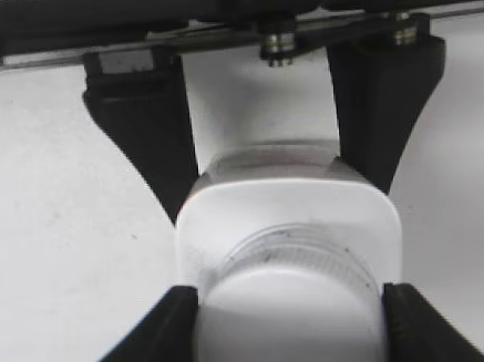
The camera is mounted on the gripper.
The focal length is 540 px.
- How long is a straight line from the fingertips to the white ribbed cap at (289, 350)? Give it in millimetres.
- Around 27 millimetres
